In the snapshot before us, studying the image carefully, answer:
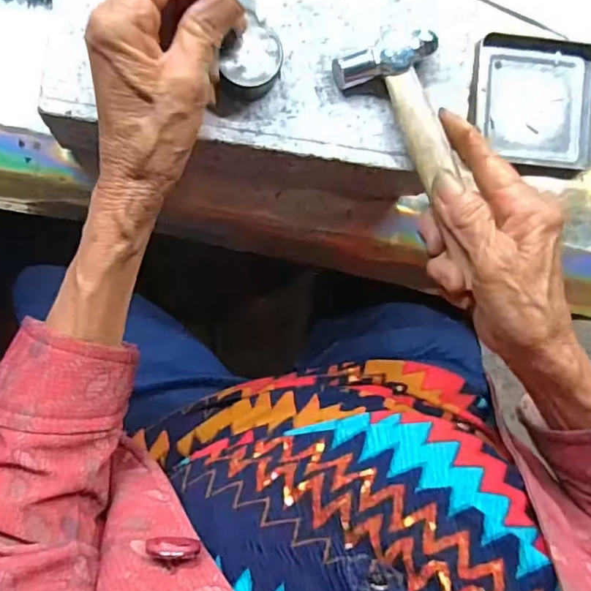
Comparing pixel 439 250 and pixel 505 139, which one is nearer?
pixel 439 250

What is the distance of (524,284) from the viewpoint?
287 mm

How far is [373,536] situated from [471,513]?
0.047m

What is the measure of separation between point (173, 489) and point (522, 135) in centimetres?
36.1

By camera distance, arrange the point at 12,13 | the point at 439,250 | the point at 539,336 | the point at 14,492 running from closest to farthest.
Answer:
the point at 14,492, the point at 539,336, the point at 439,250, the point at 12,13

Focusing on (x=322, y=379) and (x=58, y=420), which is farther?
(x=322, y=379)

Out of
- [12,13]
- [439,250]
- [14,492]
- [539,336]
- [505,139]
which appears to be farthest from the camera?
[505,139]

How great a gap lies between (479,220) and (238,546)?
20.3 centimetres

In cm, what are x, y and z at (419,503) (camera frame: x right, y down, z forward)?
(5.9, 10.0, 27.1)

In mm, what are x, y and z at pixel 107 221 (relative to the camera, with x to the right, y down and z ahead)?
(-91, -35, 258)

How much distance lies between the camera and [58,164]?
0.375 m

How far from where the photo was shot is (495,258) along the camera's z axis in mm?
284

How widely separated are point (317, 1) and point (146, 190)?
16.3 centimetres

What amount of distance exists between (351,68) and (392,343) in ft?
0.745

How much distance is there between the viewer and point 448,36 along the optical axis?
342mm

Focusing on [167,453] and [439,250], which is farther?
[167,453]

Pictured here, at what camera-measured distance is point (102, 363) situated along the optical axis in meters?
0.275

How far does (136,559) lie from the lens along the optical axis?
0.797 feet

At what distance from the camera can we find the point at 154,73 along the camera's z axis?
9.50 inches

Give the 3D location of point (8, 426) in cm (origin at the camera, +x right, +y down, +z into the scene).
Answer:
(-14.3, 6.5, 26.4)

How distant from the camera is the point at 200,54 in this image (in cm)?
25.2

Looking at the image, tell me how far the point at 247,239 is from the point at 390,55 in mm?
182

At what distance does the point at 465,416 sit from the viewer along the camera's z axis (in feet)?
1.401
